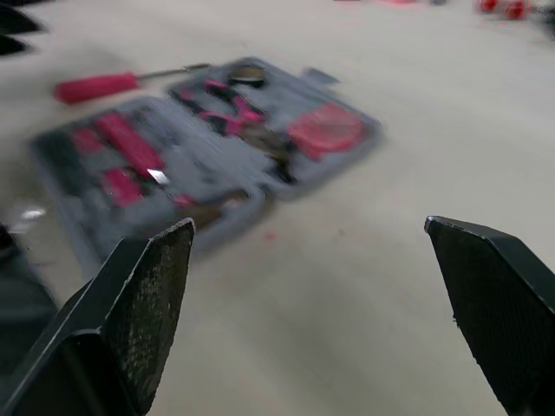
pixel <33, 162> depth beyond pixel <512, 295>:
8.2in
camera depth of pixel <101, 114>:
12.3in
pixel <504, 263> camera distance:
2.6in
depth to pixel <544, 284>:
2.4in
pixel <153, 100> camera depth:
12.9in
